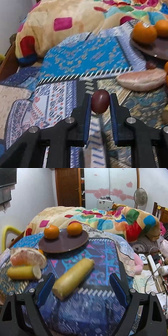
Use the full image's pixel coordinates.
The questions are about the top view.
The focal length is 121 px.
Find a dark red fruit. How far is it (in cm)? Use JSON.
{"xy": [100, 101], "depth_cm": 10.9}
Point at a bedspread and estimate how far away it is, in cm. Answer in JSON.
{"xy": [65, 97], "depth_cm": 20.1}
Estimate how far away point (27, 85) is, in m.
0.39
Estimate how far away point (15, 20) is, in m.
1.39
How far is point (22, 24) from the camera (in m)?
0.56
